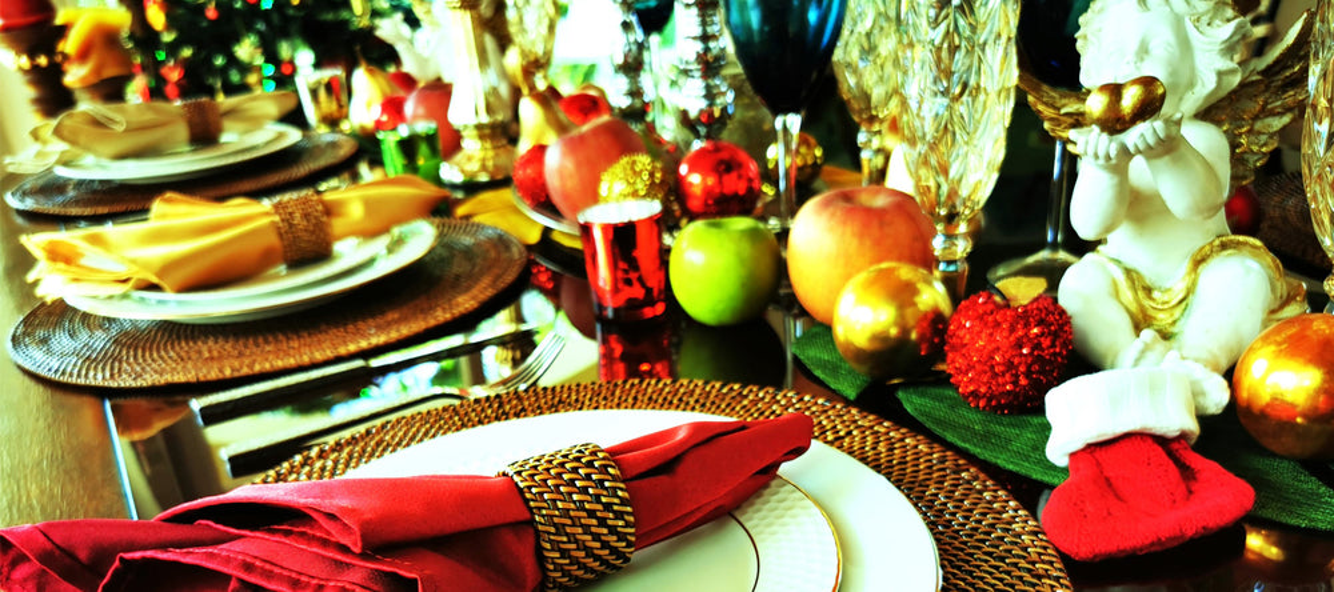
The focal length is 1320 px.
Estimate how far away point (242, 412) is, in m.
0.822
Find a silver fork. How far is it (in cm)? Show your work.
Position in the image: (310, 434)
Edges: (227, 463), (563, 346)
Apparent span = sqrt((563 - 227)**2 + (463 - 346)**2) = 356 px
True span ~ 21.0 cm
Distance from the camera = focal length * true span / apparent span = 1320 * 21.0 / 356 = 77.9 cm
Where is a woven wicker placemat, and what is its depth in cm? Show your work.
Position in the image: (274, 339)
Edges: (18, 363), (526, 267)
Apparent span = sqrt((526 - 18)**2 + (363 - 267)**2) = 517 px
True span ~ 36.8 cm
Distance from the camera = focal length * true span / apparent span = 1320 * 36.8 / 517 = 94.0 cm
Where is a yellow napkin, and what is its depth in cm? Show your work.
Position in the image: (207, 240)
Edges: (31, 272), (447, 196)
Apparent span = sqrt((447 - 31)**2 + (272 - 196)**2) = 423 px
True span ~ 30.6 cm
Distance from the camera = focal length * true span / apparent span = 1320 * 30.6 / 423 = 95.5 cm
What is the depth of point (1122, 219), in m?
0.742
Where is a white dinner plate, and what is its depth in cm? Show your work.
Position in the image: (271, 303)
Edges: (71, 306), (434, 244)
Apparent span = sqrt((434 - 71)**2 + (306 - 244)**2) = 368 px
True span ~ 26.2 cm
Distance from the camera = focal length * true span / apparent span = 1320 * 26.2 / 368 = 94.0 cm
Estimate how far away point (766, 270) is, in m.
0.919
